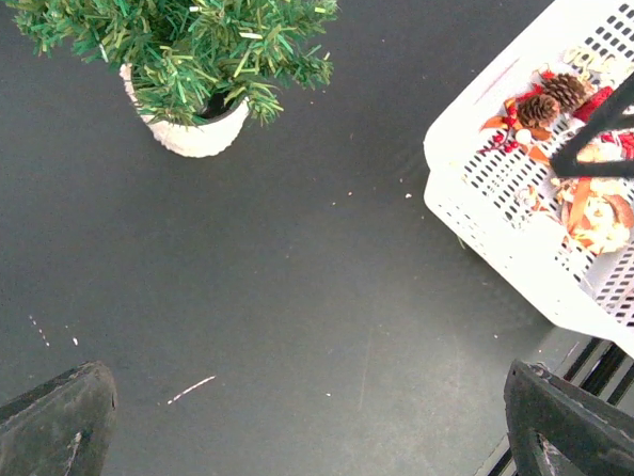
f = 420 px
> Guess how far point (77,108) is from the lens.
39.8 cm
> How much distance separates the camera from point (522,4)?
55.5 cm
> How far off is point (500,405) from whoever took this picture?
38.7 cm
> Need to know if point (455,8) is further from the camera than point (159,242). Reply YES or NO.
YES
